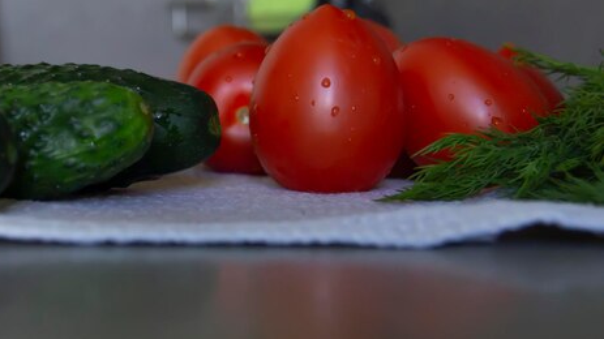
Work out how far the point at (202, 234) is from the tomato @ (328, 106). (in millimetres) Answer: 112 millimetres
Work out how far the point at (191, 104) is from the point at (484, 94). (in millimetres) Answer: 102 millimetres
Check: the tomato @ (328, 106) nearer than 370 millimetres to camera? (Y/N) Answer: N
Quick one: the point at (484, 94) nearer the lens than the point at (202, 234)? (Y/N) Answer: N
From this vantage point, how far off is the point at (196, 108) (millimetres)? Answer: I'd say 538 millimetres.
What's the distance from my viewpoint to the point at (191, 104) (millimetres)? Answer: It's 537 millimetres away.
